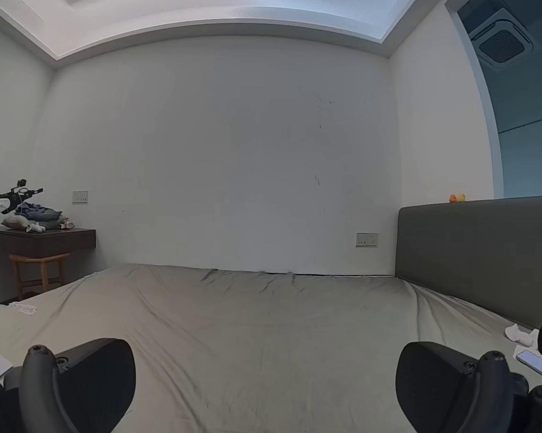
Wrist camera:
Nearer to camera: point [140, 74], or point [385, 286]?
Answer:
point [385, 286]
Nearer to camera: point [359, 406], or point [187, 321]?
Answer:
point [359, 406]
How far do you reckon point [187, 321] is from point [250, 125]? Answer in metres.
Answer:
1.30
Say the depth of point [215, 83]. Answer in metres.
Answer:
1.53
